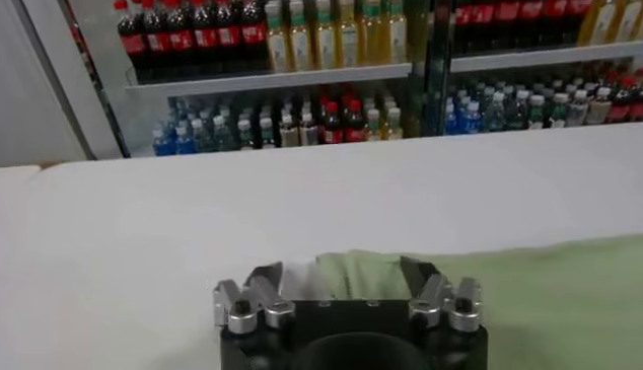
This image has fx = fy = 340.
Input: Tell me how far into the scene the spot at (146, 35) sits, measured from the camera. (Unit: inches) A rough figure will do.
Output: about 39 inches
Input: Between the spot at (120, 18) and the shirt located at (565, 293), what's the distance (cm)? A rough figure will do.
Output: about 119 centimeters
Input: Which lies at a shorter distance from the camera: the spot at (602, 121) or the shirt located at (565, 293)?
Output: the shirt located at (565, 293)
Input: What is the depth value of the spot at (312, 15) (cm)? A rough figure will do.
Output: about 99 centimeters
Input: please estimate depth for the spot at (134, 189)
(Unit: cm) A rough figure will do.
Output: about 34 centimeters
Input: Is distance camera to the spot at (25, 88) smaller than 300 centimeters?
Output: yes
